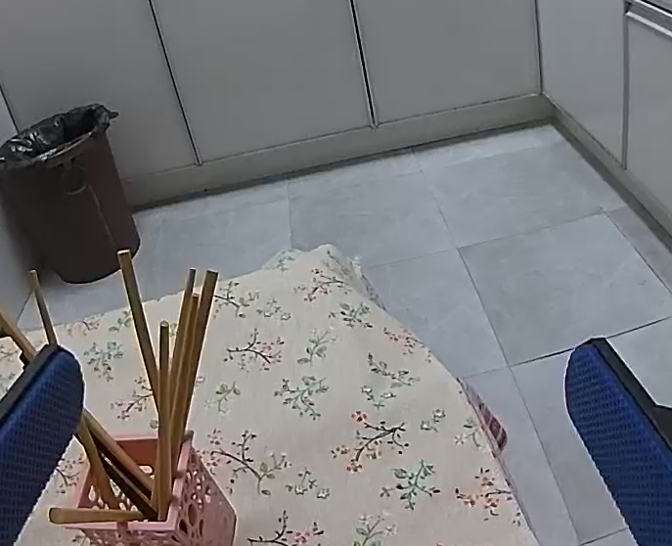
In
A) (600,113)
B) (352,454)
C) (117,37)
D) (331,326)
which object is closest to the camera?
(352,454)

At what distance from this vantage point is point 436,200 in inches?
47.29

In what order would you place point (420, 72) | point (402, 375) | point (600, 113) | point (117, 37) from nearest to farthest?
1. point (402, 375)
2. point (600, 113)
3. point (117, 37)
4. point (420, 72)

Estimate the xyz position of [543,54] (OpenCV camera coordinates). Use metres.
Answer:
(0.464, -0.471, 1.214)

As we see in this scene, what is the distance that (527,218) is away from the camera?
1090 millimetres

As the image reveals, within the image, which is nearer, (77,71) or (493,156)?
(77,71)

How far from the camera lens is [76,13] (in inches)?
42.36

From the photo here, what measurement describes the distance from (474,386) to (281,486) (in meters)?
0.44

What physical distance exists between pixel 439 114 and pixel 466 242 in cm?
38.3

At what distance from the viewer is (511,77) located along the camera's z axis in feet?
4.17

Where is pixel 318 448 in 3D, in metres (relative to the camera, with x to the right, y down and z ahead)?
(-0.013, 0.139, 0.463)

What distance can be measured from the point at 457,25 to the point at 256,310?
0.88 meters

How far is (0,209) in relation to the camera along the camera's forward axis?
1110 millimetres

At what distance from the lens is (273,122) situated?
1284 mm

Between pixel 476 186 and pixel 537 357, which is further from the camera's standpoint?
pixel 476 186

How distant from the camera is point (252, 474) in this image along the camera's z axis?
0.46 metres

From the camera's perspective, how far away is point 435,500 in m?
0.41

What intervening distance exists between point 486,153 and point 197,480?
3.593ft

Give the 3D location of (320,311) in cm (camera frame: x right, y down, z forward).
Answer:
(-1.5, 3.8, 58.5)

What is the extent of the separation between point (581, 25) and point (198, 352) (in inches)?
38.41

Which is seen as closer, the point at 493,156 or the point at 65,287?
the point at 65,287

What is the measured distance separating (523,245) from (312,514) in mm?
736

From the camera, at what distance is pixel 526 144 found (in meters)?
1.30
